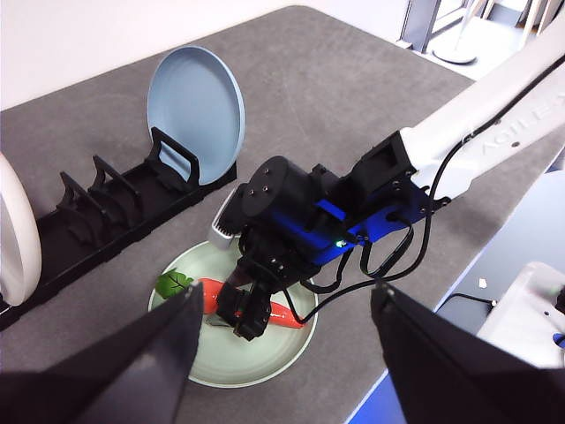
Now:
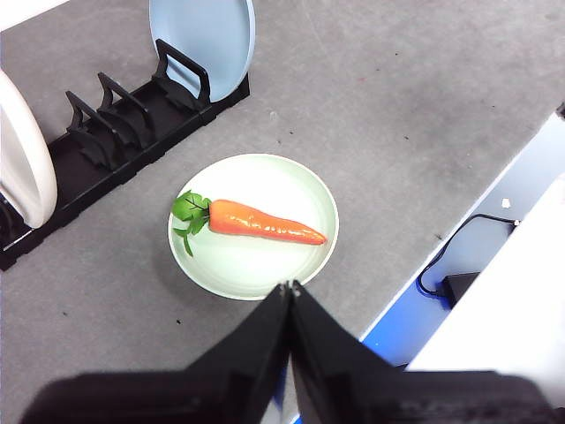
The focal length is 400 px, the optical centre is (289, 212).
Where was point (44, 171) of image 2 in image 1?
[30, 249]
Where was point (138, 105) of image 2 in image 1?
[129, 187]
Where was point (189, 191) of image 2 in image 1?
[173, 269]
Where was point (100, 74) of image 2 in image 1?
[95, 157]
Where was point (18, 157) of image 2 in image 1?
[6, 234]
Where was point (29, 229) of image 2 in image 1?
[7, 306]
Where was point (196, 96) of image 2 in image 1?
[186, 179]
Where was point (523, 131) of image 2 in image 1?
[490, 221]
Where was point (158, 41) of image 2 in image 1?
[153, 128]
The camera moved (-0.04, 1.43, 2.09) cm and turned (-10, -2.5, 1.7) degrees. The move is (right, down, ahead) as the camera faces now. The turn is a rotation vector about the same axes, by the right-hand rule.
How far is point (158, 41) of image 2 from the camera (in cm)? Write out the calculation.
Match in image 1: (153, 128)
Lens distortion: small
With the camera's turn undone = (153, 128) rotated by (10, 2.5, -1.7) degrees = (162, 57)
Parallax in y = 57 − 41 = 16 px
Pixels from centre = 57 − 212 = -155 px
Depth = (focal length × move down − pixels from centre × move ahead) / parallax = (400 × 1.43 − (-155) × 2.09) / 16 = (572 − (-323.95)) / 16 = 895.95 / 16 = 56.0 cm
